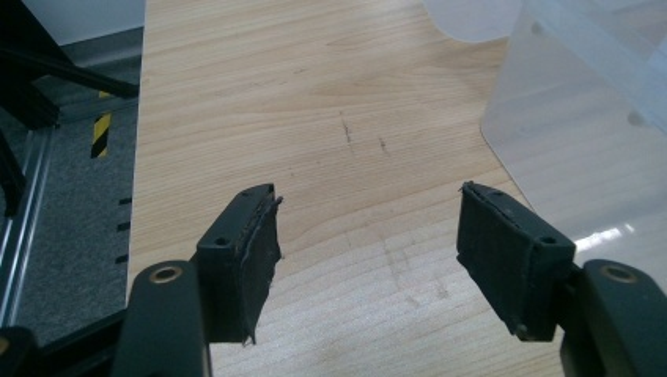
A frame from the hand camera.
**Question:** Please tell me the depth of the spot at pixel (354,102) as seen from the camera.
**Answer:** roughly 0.253 meters

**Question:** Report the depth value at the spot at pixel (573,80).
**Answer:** roughly 0.143 meters

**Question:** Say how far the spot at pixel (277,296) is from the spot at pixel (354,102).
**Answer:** roughly 0.147 meters

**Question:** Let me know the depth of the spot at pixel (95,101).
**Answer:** roughly 1.155 meters

